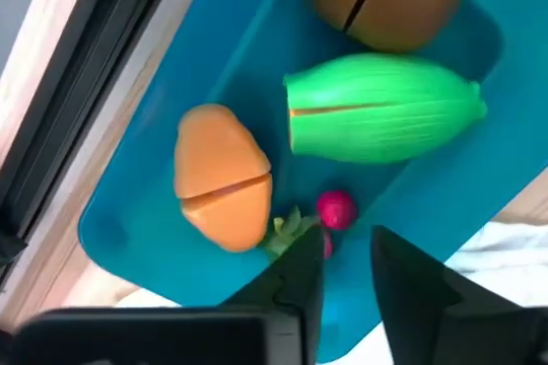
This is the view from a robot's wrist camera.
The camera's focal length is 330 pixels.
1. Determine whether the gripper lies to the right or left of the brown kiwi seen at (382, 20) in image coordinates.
Left
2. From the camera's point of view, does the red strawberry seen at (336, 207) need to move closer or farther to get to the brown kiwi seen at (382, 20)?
Closer
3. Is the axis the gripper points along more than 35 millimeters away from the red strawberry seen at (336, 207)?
No
